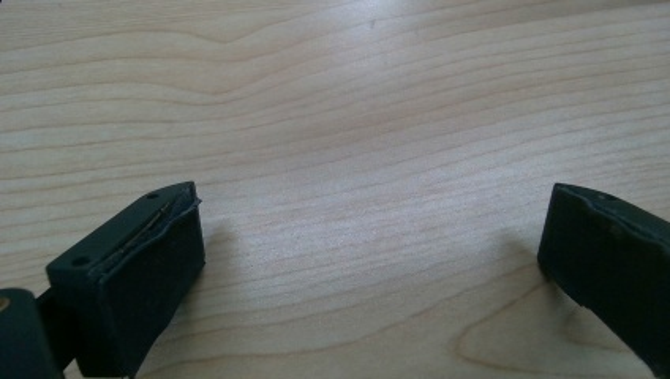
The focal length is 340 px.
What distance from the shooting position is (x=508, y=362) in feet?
0.286

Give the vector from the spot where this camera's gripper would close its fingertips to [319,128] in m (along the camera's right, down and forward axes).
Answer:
(-0.015, -0.023, 0.005)

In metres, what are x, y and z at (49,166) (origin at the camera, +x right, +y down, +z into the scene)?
(-0.095, -0.008, 0.113)

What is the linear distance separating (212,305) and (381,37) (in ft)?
0.367

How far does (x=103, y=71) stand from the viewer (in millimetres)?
129

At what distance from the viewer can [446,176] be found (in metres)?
0.109

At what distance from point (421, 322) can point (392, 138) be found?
2.28 inches

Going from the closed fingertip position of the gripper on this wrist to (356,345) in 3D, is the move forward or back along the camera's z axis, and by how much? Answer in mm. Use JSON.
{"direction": "back", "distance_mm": 22}

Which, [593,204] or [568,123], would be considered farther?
[568,123]

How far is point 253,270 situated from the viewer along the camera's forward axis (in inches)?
3.86

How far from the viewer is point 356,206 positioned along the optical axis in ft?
0.346

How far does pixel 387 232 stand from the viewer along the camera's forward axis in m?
0.102

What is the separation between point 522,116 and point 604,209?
0.205 feet

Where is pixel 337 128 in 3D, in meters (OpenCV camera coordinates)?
(0.001, -0.021, 0.117)

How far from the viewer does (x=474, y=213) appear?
0.104 m

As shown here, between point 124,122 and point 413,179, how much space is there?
0.332ft

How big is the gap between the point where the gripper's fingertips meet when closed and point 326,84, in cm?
4.4

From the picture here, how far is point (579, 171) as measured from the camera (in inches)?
4.29

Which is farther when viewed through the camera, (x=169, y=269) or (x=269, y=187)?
(x=269, y=187)

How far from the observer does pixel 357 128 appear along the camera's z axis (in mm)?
117

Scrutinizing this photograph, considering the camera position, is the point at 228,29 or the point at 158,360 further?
the point at 228,29

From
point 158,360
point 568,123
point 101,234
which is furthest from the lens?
point 568,123

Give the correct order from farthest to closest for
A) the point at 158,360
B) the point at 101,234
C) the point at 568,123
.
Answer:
the point at 568,123 → the point at 158,360 → the point at 101,234

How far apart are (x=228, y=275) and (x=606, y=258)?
8.9cm

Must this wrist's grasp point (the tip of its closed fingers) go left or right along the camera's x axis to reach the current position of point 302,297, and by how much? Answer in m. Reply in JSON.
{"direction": "left", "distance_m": 0.019}

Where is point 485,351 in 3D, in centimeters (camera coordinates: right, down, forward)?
(3.9, 4.2, 8.8)

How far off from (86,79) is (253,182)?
0.080m
